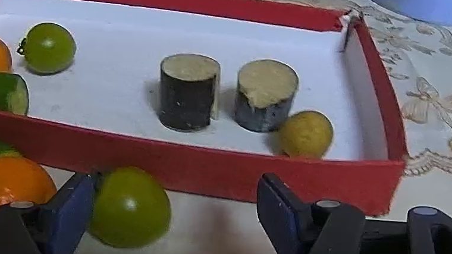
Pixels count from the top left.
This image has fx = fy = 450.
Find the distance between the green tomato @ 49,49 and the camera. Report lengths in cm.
Looks like 28.8 centimetres.

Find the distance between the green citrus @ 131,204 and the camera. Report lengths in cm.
Looks like 17.1 centimetres.

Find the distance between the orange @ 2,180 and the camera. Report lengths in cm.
Looks like 15.9 centimetres.

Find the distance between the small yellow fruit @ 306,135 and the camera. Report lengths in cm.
Looks like 22.0 centimetres.

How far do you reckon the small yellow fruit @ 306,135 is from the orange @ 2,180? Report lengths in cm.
~14.7 centimetres

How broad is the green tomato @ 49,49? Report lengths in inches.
Somewhere near 1.4 inches.

